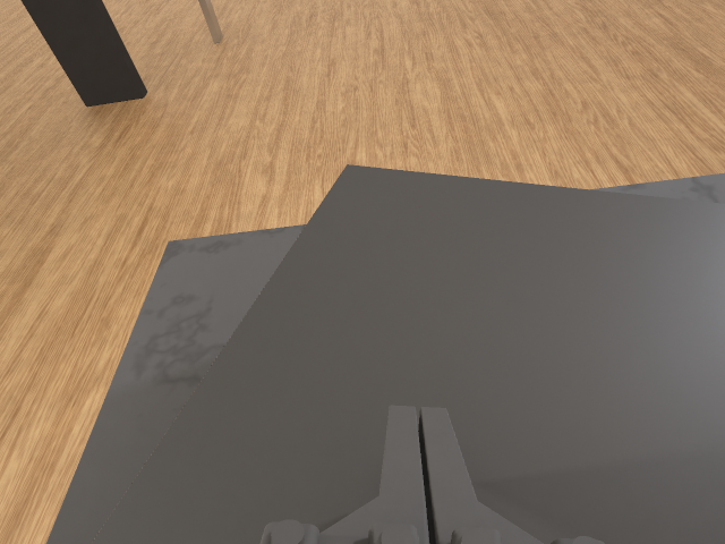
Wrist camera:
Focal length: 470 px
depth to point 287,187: 1.50 meters
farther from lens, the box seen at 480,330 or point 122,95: Point 122,95
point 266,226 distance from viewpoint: 1.38 meters
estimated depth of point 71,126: 2.07 meters
